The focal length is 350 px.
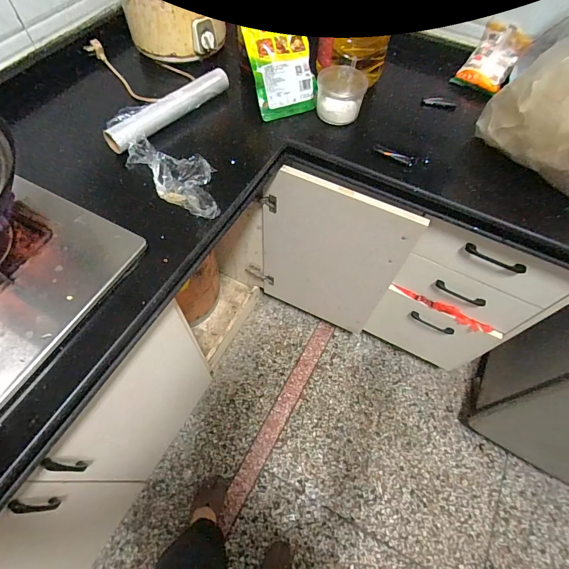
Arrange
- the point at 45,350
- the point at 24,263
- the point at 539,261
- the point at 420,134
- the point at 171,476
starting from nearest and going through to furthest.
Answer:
1. the point at 45,350
2. the point at 24,263
3. the point at 539,261
4. the point at 420,134
5. the point at 171,476

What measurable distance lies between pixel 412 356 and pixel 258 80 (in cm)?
109.2

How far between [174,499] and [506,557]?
102.2cm

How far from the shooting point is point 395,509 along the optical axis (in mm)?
1097

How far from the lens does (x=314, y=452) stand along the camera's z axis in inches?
45.91

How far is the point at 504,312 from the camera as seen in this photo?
87.8cm

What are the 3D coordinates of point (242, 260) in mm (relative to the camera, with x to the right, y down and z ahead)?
(-149, -86, 1233)

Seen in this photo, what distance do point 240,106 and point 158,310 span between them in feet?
1.66

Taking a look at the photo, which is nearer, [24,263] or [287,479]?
[24,263]

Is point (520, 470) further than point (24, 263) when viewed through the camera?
Yes

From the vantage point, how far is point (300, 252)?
1039 mm

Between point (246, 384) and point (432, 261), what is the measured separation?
77.2 cm

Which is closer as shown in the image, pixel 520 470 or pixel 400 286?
pixel 400 286

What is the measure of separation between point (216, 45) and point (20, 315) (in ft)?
2.35

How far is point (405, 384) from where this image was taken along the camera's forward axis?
129.4 cm

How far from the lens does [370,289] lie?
1014 mm

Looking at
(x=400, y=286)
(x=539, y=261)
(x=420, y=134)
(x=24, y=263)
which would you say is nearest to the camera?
(x=24, y=263)

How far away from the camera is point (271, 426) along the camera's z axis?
1198 mm

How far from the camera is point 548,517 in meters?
1.10

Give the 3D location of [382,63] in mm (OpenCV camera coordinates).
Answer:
(215, -488, 766)

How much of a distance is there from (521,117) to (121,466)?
1.08 m

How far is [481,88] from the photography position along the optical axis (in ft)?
2.70

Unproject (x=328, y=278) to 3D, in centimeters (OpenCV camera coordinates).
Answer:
(13.8, -1.7, 108.0)
